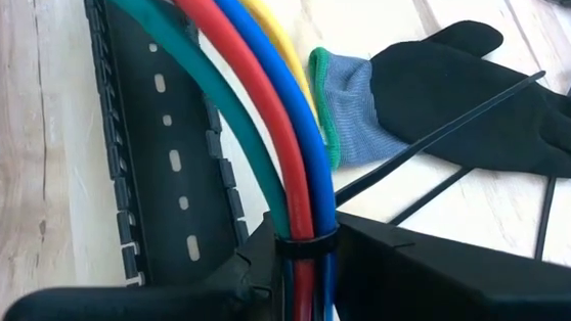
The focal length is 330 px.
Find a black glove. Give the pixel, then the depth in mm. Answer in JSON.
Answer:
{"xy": [453, 92], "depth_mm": 228}

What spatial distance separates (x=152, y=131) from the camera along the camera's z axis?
187 mm

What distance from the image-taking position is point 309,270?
3.23 inches

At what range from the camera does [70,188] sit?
17.0 centimetres

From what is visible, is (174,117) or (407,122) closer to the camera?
(174,117)

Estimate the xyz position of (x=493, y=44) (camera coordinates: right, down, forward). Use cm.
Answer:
(16.0, -9.0, 26.2)

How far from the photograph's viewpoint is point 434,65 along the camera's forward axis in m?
0.23

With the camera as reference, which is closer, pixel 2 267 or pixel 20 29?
pixel 2 267

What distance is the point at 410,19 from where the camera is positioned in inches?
10.36

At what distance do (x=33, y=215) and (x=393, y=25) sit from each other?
268 millimetres

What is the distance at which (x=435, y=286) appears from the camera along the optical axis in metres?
0.05

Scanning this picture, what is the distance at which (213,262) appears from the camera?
173 mm

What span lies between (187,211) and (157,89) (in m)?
0.07

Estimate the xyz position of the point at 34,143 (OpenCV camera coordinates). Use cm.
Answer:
(-13.7, -0.9, 17.2)

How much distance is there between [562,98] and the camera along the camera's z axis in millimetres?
247

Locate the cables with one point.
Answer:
(282,150)

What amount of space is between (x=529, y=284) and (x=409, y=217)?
0.575ft

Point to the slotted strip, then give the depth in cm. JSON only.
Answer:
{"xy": [162, 152], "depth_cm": 18.5}
